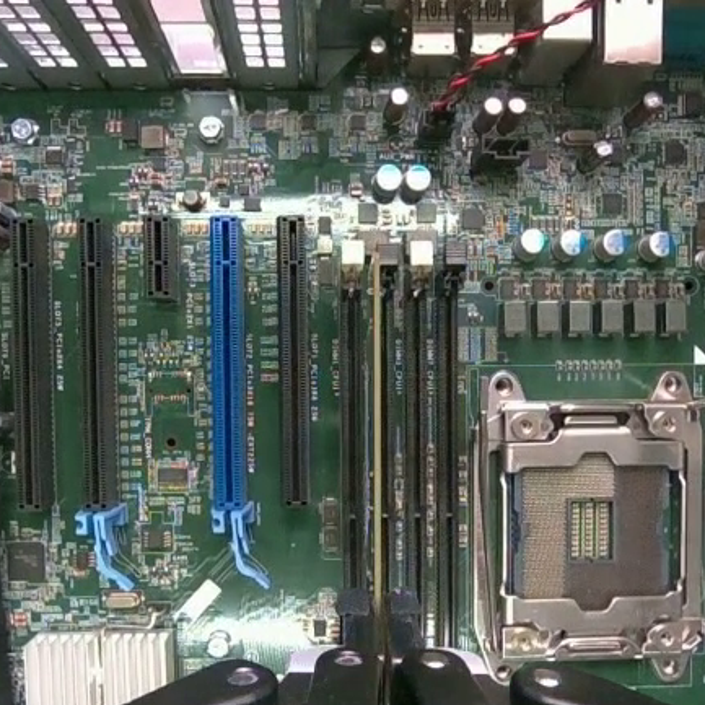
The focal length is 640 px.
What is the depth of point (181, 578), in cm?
20.6
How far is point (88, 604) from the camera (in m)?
0.20
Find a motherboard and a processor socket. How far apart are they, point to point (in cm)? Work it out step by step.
Motherboard: pixel (295, 332), depth ≈ 20.0 cm
Processor socket: pixel (588, 487), depth ≈ 20.7 cm
Gap across the image ≈ 10.6 cm
Depth gap = 20.7 - 20.0 = 0.7 cm
Straight-line distance = sqrt(gap across the image^2 + depth gap^2) = sqrt(10.6^2 + 0.7^2) = 10.6 cm
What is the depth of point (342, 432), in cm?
20.5
